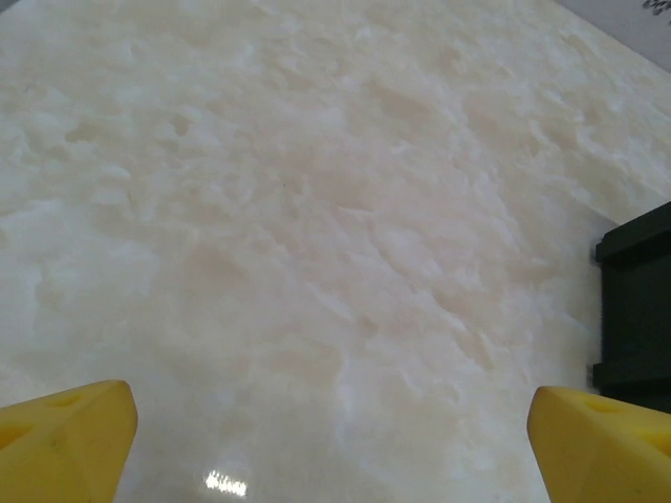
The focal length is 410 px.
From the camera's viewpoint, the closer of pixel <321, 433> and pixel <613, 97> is pixel <321, 433>.
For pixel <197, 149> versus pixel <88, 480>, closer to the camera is pixel <88, 480>.
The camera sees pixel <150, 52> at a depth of two hundred thirty-seven millimetres.
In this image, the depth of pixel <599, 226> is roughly three hundred three millimetres.
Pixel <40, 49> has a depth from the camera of two hundred fifteen millimetres.
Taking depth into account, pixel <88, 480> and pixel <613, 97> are four hundred eighty-five millimetres apart.
